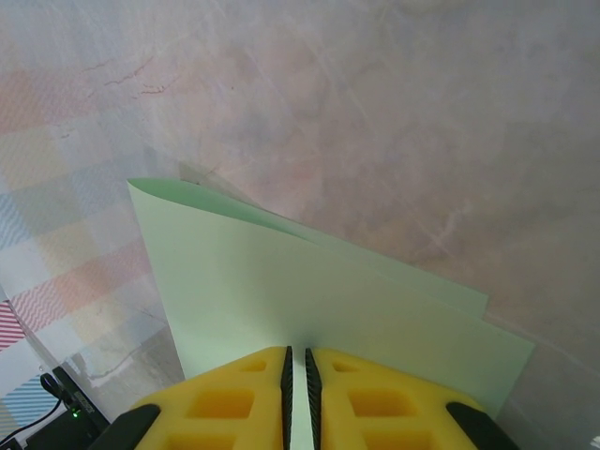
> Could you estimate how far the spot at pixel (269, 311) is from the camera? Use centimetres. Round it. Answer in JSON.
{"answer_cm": 10}
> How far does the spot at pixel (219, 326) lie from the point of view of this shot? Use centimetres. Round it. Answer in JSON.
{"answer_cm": 12}
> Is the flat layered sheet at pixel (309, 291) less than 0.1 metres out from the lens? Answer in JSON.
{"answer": true}
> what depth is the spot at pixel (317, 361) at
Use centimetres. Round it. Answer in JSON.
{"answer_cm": 8}
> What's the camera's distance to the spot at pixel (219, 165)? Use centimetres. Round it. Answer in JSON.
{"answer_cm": 8}
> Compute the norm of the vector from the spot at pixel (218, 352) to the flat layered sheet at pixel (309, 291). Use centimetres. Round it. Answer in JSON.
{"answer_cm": 6}
